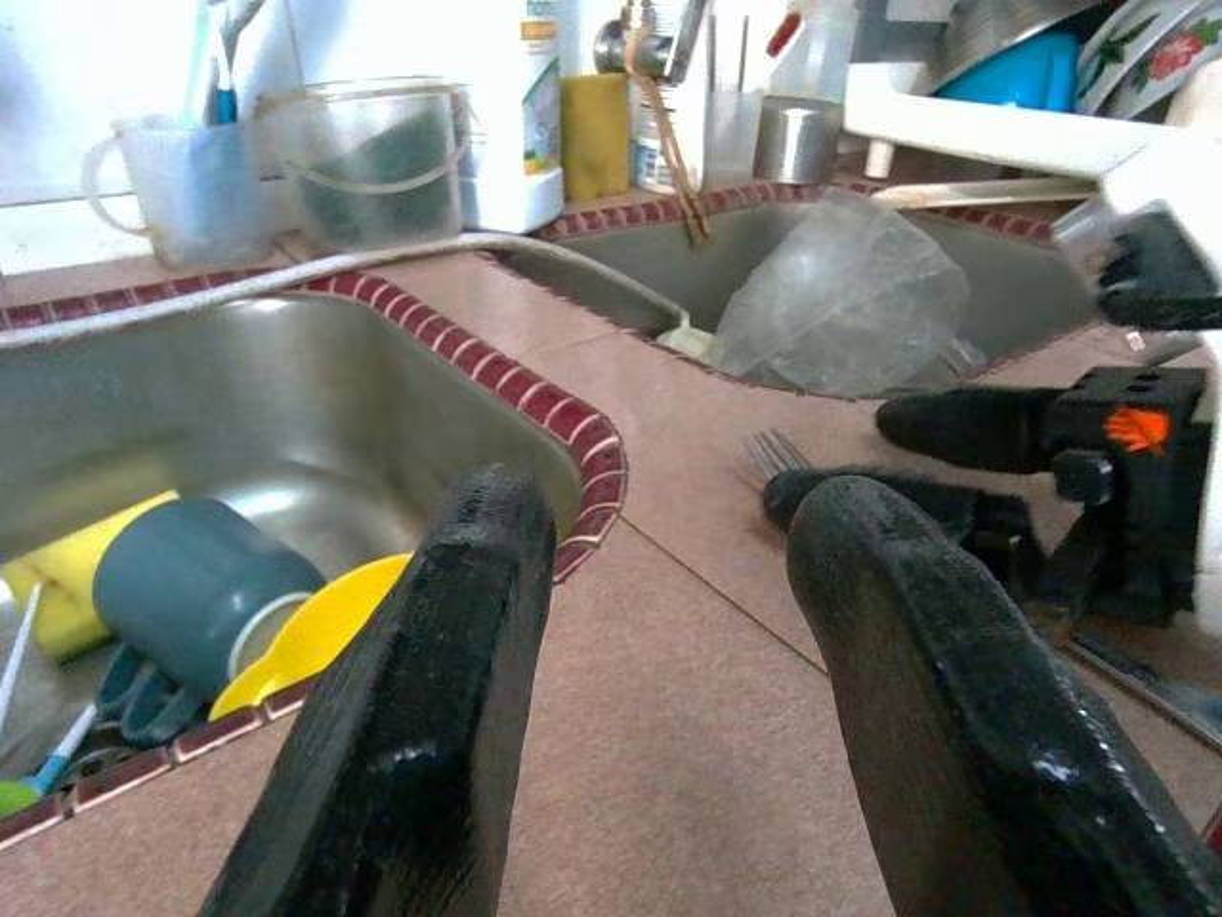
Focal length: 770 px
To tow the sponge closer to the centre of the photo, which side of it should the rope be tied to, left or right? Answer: Right.
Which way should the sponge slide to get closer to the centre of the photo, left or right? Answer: Right.
